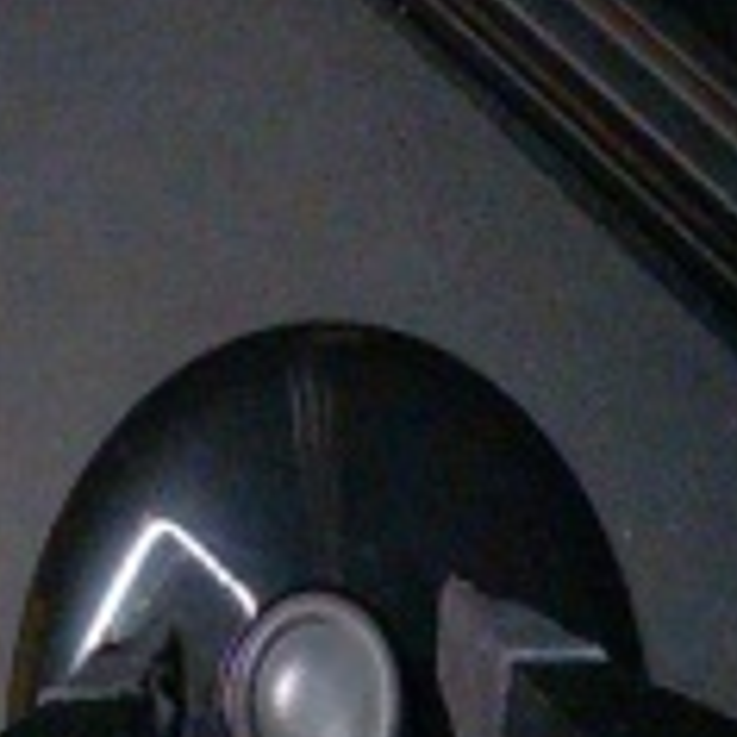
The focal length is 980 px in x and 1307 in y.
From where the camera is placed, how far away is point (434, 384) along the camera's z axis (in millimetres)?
180

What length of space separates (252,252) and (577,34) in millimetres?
69

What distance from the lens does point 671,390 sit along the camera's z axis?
0.634 ft

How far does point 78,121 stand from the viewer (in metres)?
0.214

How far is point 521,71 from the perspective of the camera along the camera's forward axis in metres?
0.203

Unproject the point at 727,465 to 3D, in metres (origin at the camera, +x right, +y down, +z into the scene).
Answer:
(0.066, 0.014, 0.189)

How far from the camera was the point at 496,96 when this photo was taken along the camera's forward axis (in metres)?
0.210

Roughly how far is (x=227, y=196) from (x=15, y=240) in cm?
4.6

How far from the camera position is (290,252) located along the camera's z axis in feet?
0.667

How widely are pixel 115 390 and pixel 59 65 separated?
0.061 metres

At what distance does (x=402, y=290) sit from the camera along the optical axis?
7.89 inches

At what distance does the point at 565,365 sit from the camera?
0.640 ft

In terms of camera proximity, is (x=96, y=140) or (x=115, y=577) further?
(x=96, y=140)

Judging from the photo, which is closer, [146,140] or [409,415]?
[409,415]

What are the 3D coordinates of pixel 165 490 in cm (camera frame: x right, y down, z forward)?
(-3.6, 1.6, 17.1)

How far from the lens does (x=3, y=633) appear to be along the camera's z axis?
180 mm

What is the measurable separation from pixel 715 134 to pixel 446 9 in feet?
0.182

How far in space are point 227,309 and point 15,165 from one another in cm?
5.5

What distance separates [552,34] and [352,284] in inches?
1.99

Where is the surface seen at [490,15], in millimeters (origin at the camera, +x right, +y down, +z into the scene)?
(23, -51, 201)

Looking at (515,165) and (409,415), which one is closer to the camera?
(409,415)
